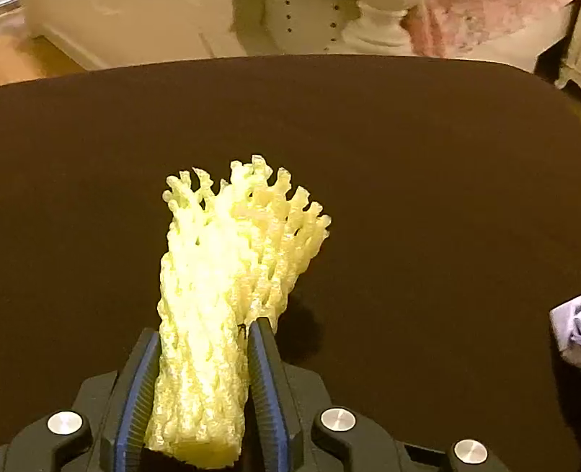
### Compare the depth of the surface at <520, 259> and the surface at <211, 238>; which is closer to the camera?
surface at <211, 238>

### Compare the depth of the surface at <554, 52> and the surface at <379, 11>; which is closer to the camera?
surface at <379, 11>

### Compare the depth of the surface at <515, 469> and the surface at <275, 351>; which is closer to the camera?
surface at <275, 351>

